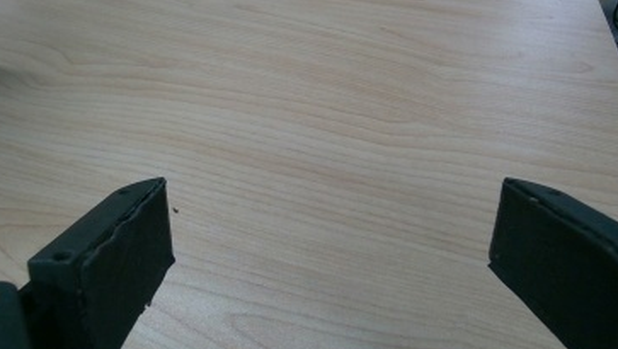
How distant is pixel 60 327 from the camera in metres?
0.060

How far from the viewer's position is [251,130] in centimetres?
20.1

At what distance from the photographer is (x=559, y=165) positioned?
7.53 inches

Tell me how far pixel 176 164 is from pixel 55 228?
0.059m

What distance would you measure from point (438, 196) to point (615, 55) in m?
0.193

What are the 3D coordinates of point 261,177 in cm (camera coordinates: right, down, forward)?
(-2.3, 0.2, 18.1)

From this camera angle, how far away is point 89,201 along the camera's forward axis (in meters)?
0.169

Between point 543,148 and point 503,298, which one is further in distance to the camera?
point 543,148

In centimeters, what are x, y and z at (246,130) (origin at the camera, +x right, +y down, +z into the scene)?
(-3.4, -2.4, 20.1)

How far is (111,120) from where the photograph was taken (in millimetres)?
204

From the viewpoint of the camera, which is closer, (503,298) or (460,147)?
(503,298)

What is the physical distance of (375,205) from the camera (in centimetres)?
17.2

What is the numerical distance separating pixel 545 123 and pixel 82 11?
0.335m

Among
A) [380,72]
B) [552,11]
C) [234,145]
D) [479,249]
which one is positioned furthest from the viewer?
[552,11]

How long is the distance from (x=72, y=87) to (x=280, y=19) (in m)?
0.150

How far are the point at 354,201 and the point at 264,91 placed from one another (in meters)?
0.094

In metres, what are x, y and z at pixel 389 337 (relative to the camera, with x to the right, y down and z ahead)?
(0.029, 0.059, 0.135)

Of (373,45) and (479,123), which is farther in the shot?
(373,45)

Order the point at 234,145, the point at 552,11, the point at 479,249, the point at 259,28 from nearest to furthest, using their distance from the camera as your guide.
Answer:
the point at 479,249
the point at 234,145
the point at 259,28
the point at 552,11

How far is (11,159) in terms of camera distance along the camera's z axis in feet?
0.606

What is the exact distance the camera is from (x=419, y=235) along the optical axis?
0.534 feet

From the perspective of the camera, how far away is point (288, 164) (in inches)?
7.35

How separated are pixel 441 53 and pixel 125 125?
207mm
